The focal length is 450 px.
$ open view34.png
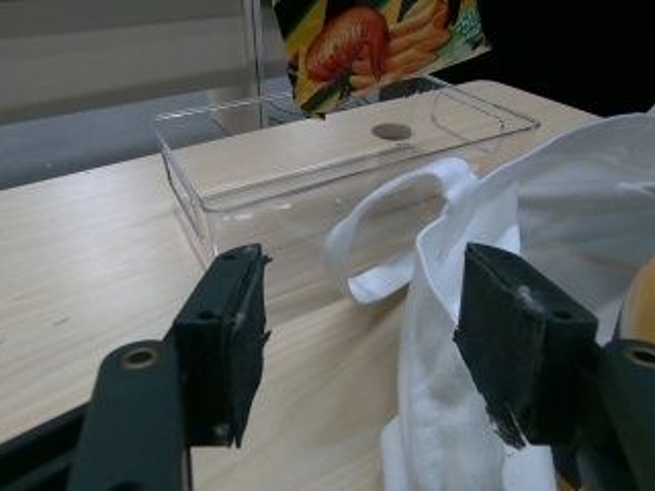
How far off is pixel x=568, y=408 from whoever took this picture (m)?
From where the picture was taken, pixel x=568, y=408 is about 0.073 metres away.
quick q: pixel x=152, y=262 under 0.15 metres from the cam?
Nope
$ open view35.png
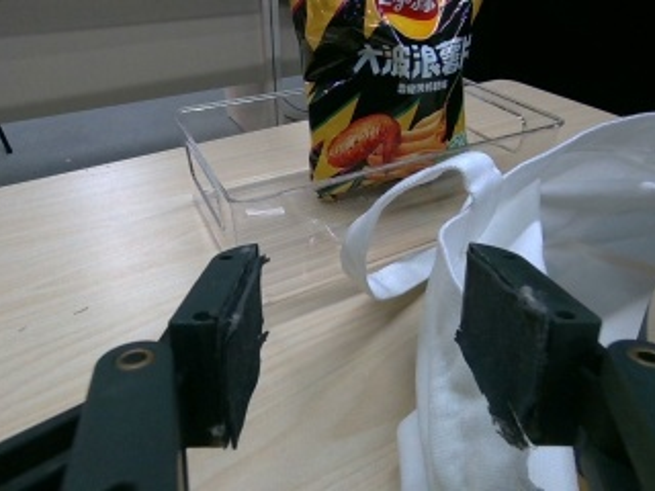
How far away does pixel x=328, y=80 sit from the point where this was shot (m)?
From the lens, pixel x=328, y=80 is about 0.320 metres away.
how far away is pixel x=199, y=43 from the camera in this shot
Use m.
Pixel x=199, y=43 is at a depth of 1.420 metres.
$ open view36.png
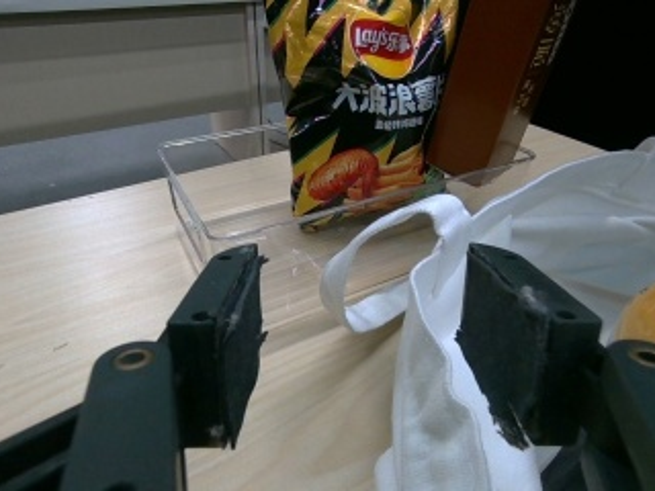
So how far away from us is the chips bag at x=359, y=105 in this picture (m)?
The camera is separated from the chips bag at x=359, y=105 by 0.316 metres.
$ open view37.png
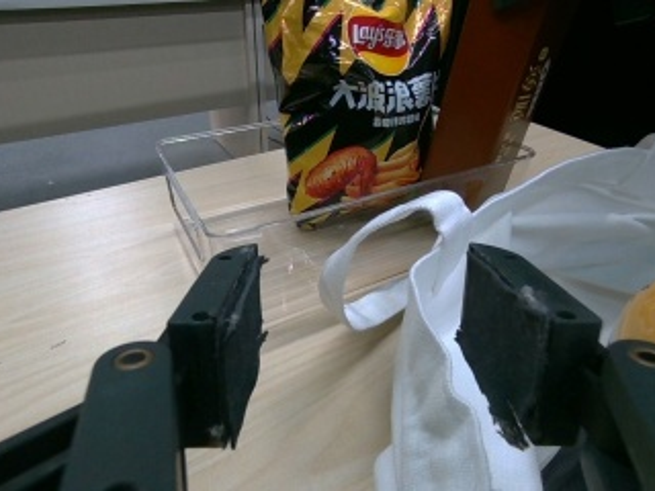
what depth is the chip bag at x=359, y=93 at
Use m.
In this image, the depth of the chip bag at x=359, y=93 is roughly 0.310 metres.
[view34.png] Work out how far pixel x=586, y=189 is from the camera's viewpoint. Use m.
The distance between the lens and pixel x=586, y=189 is 0.261 metres.
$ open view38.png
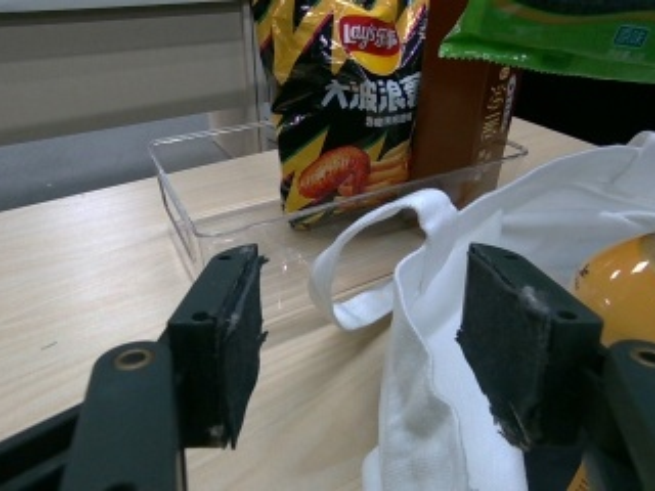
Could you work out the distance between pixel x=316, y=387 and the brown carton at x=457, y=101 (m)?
The estimated distance from the brown carton at x=457, y=101 to pixel x=316, y=387 is 0.210 metres.
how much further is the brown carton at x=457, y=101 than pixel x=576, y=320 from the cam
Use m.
The depth of the brown carton at x=457, y=101 exceeds that of pixel x=576, y=320 by 0.243 metres.
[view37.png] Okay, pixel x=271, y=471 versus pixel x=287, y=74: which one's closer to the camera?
Pixel x=271, y=471 and pixel x=287, y=74 differ in depth, and the closer of them is pixel x=271, y=471.
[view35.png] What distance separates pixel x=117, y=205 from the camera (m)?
From the lens, pixel x=117, y=205 is about 0.371 metres away.
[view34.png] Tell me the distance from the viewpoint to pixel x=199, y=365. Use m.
Relative to the camera, pixel x=199, y=365 sits at a depth of 0.072 metres.
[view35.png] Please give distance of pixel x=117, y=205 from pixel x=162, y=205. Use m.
The distance from pixel x=117, y=205 to pixel x=162, y=205 is 0.038 metres.
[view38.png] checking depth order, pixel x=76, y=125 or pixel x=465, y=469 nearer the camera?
Between pixel x=465, y=469 and pixel x=76, y=125, the nearer to the camera turns out to be pixel x=465, y=469.
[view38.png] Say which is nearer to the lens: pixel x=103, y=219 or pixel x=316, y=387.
Checking pixel x=103, y=219 against pixel x=316, y=387, the one with less depth is pixel x=316, y=387.
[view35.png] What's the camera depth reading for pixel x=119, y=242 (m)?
The z-distance from the camera to pixel x=119, y=242 is 0.332 metres.
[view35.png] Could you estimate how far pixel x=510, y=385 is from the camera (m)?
Measured from the camera, pixel x=510, y=385 is 0.083 metres away.
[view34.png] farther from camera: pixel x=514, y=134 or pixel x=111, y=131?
Seen from the camera, of pixel x=514, y=134 and pixel x=111, y=131 the further one is pixel x=111, y=131.
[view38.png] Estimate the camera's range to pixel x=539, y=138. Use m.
Pixel x=539, y=138 appears at a camera distance of 0.575 metres.
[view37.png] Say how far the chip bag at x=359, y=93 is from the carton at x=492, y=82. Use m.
The distance of the chip bag at x=359, y=93 from the carton at x=492, y=82 is about 0.088 metres.
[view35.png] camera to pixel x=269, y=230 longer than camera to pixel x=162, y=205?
Nope
